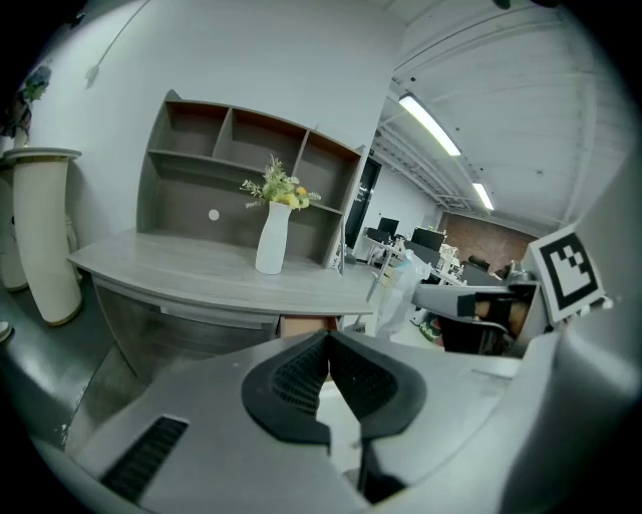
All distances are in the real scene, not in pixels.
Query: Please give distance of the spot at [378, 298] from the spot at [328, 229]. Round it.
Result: 74 inches
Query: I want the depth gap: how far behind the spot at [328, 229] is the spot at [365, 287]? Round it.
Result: 67 inches
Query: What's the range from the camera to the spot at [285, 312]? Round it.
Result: 14 inches
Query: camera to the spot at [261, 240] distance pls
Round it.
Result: 19 inches
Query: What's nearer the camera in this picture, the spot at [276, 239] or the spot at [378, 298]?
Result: the spot at [276, 239]
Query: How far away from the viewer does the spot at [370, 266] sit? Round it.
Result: 151 inches
